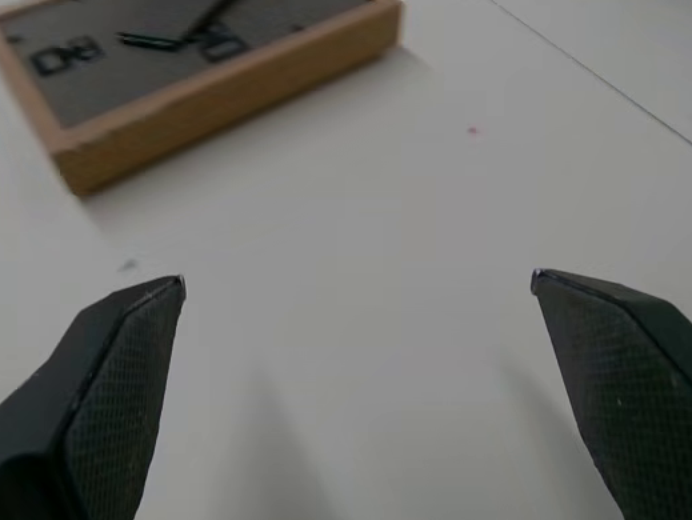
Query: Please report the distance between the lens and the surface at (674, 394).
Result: Looks like 6.8 cm.
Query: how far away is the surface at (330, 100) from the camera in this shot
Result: It's 23.5 cm away.
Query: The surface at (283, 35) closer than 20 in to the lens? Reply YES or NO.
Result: YES
